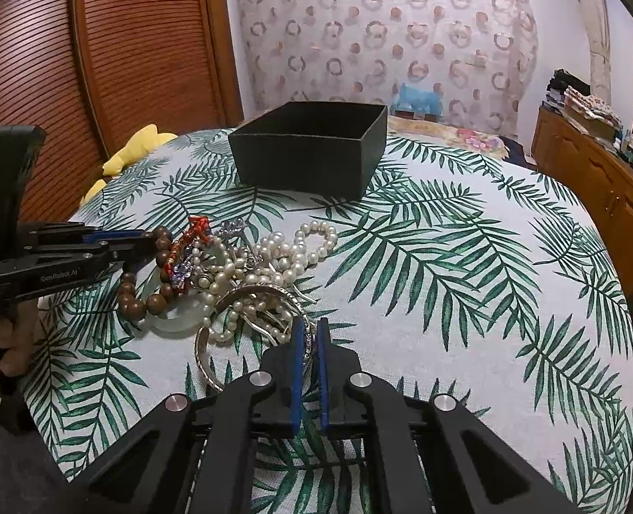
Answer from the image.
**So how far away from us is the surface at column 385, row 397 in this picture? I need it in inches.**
2.7

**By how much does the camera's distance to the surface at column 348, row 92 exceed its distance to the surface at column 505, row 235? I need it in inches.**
65.1

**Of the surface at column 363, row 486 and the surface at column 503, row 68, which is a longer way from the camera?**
surface at column 503, row 68

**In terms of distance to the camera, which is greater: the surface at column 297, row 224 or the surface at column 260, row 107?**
surface at column 260, row 107

